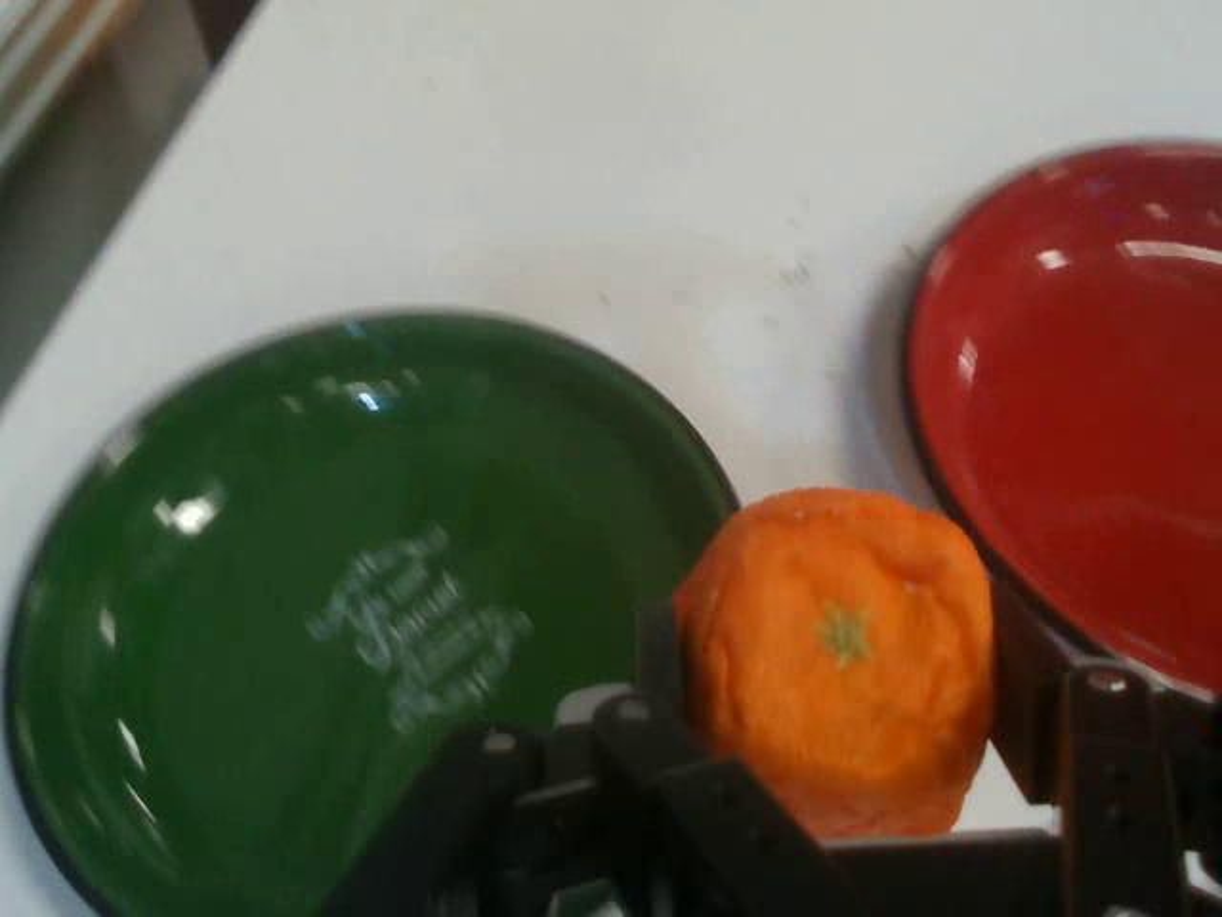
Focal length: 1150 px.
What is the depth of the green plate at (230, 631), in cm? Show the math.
Physical size ≈ 22.2 cm
Opposite edges: (29, 811), (623, 369)
Size in the image = √((623 - 29)² + (811 - 369)²) = 740 px
Distance from the camera = focal length × physical size / size in the image = 1150 × 22.2 / 740 = 34.5 cm
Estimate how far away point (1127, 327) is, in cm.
44.6
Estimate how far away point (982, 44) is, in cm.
53.6
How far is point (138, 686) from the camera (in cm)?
35.8
